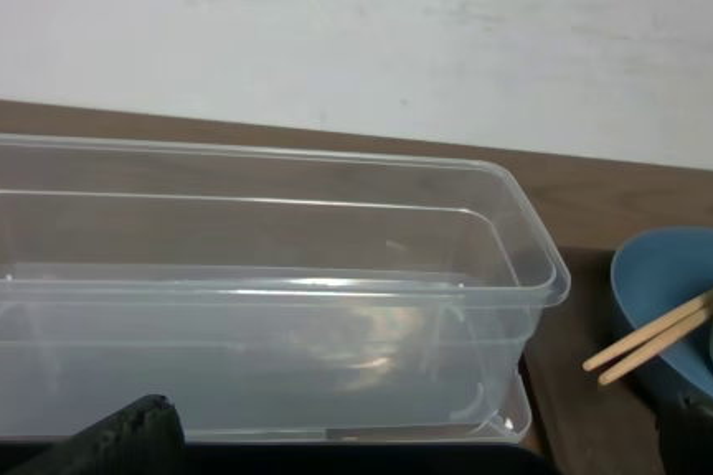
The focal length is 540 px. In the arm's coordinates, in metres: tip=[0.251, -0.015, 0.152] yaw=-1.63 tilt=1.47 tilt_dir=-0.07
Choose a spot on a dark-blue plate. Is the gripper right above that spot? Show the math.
Dark-blue plate: at (674, 261)
Spot straight below the gripper: below the image
Error right in the image ≈ 0.215 m
Error up in the image ≈ 0.269 m
Image right, in the arm's axes = (cos(yaw), sin(yaw)) = (cos(-1.63), sin(-1.63)) = (-0.059, -0.998)
Image up, in the arm's axes = (-sin(yaw), cos(yaw)) = (0.998, -0.059)
Move = error right × image right + error up × image up = 0.215 × (-0.059, -0.998) + 0.269 × (0.998, -0.059) = (0.256, -0.230) m
Goal = tip + move = (0.251, -0.015) + (0.256, -0.230) = (0.507, -0.245) m
Length of the move = √(0.256² + (-0.230)²) = 0.344 m
Lined up (within 0.02 m)? 0.344 ≥ 0.02, so no
